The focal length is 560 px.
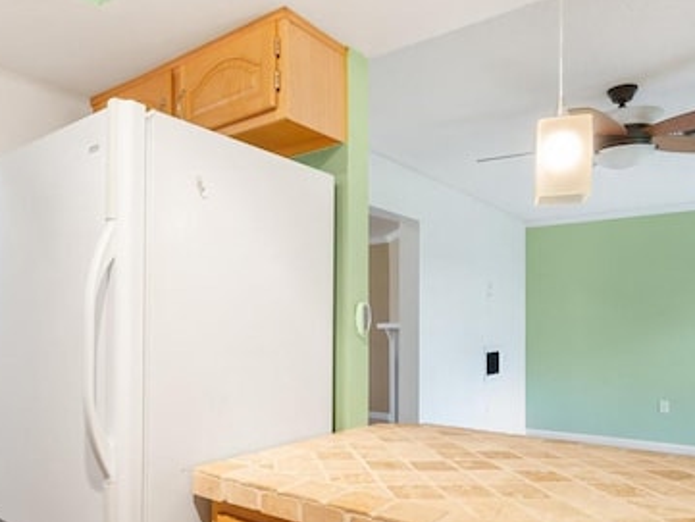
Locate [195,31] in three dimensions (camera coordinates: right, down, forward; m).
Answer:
(-0.49, -0.72, 1.83)

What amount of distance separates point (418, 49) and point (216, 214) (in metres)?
1.68

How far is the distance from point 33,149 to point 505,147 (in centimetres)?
344

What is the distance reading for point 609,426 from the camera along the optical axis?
21.7ft

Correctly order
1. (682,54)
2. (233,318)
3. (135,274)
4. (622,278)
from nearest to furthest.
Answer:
1. (135,274)
2. (233,318)
3. (682,54)
4. (622,278)

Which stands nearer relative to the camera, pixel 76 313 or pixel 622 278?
pixel 76 313

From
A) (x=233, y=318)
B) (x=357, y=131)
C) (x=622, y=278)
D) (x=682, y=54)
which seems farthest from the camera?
(x=622, y=278)

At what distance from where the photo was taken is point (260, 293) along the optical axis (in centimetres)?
155

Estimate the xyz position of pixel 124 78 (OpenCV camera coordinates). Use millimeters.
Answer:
(-849, -684, 2111)

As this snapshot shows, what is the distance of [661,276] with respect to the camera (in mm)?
6495

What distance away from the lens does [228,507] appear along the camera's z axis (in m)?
1.24

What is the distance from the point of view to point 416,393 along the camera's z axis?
462 cm

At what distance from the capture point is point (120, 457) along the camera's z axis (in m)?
1.15

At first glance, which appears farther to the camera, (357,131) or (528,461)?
(357,131)

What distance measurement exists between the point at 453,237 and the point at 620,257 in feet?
8.00

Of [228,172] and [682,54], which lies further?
[682,54]

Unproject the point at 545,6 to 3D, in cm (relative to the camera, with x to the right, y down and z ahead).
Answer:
(74, -96, 239)

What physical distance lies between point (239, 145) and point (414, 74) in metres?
1.71

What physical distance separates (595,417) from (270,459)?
6198 mm

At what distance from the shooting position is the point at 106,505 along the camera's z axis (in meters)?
1.13

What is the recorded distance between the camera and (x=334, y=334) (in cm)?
190

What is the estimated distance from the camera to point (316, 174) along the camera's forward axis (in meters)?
1.82

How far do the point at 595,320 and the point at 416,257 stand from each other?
10.1 ft
